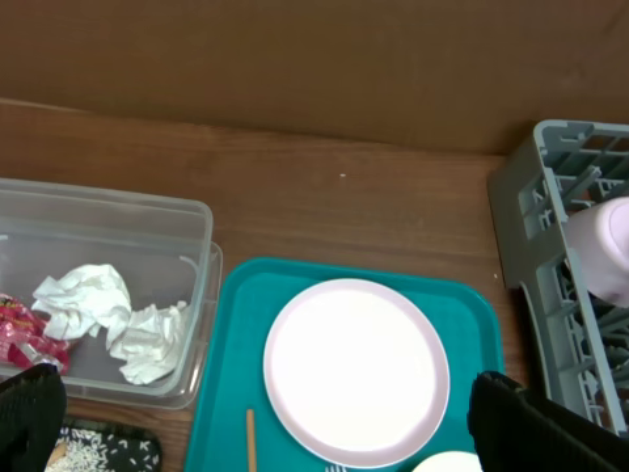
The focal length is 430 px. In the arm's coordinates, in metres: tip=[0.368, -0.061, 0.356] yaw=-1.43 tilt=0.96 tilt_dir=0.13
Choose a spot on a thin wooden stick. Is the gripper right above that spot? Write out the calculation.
Thin wooden stick: pixel (250, 414)
Where the gripper would land: (256, 453)
Gap right in the image ~ -0.006 m
Gap up in the image ~ 0.033 m
Image right, in the arm's axes = (cos(yaw), sin(yaw)) = (cos(-1.43), sin(-1.43)) = (0.140, -0.990)
Image up, in the arm's axes = (-sin(yaw), cos(yaw)) = (0.990, 0.140)
Move = gap right * image right + gap up * image up = -0.006 * (0.140, -0.990) + 0.033 * (0.990, 0.140) = (0.032, 0.011) m
New position = tip + move = (0.368, -0.061) + (0.032, 0.011) = (0.400, -0.050) m
Length of the move = sqrt(0.032**2 + 0.011**2) = 0.034 m
Lined up (within 0.02 m)? 0.034 >= 0.02, so no
